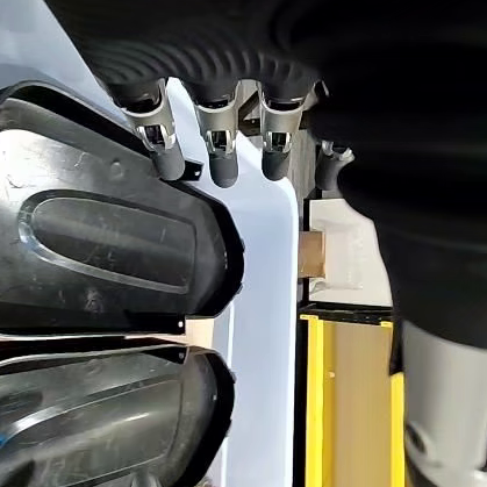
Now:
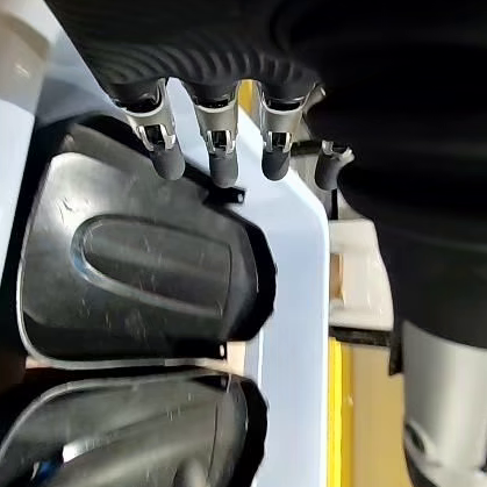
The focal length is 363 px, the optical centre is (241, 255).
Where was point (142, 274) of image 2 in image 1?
[97, 251]
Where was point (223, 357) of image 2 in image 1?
[183, 331]
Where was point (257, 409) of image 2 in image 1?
[225, 382]
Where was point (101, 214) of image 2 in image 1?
[50, 190]
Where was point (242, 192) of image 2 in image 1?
[199, 167]
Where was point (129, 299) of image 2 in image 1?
[85, 275]
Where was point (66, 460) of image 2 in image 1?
[20, 430]
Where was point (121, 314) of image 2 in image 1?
[76, 290]
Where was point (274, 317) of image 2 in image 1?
[240, 292]
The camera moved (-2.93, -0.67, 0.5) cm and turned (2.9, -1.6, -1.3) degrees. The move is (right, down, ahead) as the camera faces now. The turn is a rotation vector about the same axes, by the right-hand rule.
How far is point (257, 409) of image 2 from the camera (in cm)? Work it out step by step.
In image 1: (225, 382)
Lens distortion: small
Without the rotation = (225, 382) rotated by (-2.9, 1.6, 1.3) degrees = (232, 403)
Parallax in x = 232 − 257 = -25 px
Pixels from centre = 232 − 241 = -9 px
Depth = (focal length × move right − pixels from centre × move ahead) ÷ parallax = (363 × (-2.93) − (-9) × 0.5) ÷ (-25) = (-1063.59 − (-4.5)) ÷ (-25) = -1059.09 ÷ (-25) = 42.4 cm
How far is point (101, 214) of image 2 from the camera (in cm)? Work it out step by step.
In image 1: (50, 190)
Lens distortion: small
Without the rotation = (50, 190) rotated by (-2.9, 1.6, 1.3) degrees = (65, 205)
Parallax in x = 65 − 101 = -36 px
Pixels from centre = 65 − 241 = -176 px
Depth = (focal length × move right − pixels from centre × move ahead) ÷ parallax = (363 × (-2.93) − (-176) × 0.5) ÷ (-36) = (-1063.59 − (-88)) ÷ (-36) = -975.59 ÷ (-36) = 27.1 cm
